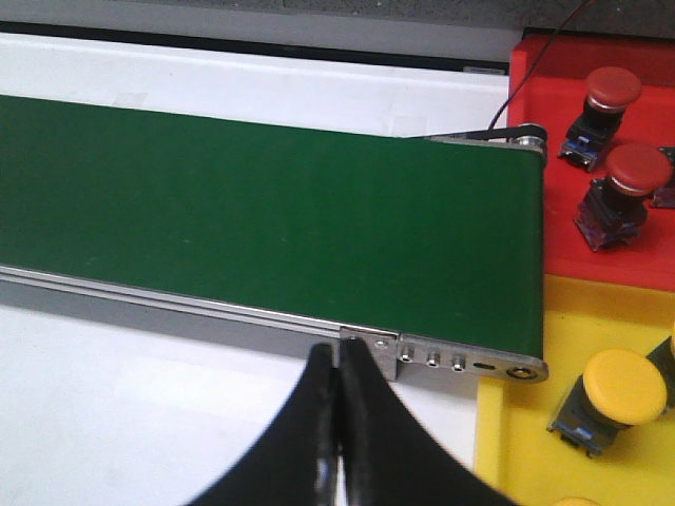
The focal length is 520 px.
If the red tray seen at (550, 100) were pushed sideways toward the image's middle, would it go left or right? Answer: left
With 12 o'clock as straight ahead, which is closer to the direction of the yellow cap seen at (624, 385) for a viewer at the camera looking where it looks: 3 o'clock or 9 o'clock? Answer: 3 o'clock
